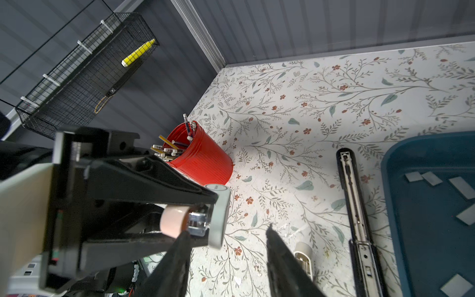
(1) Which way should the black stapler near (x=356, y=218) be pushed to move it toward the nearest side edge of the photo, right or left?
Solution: right
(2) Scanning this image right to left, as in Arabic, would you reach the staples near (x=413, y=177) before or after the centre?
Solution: before
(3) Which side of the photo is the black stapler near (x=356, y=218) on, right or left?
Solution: right
